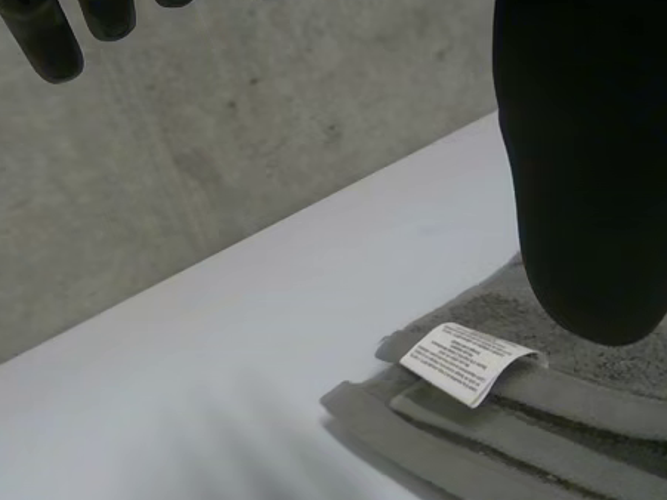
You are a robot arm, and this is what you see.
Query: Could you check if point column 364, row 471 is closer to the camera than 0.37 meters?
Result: yep
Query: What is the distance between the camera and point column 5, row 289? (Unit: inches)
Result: I'd say 22.7 inches.
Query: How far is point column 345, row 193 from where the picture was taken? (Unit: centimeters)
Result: Its depth is about 72.8 centimeters.
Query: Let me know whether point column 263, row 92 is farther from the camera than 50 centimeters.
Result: yep
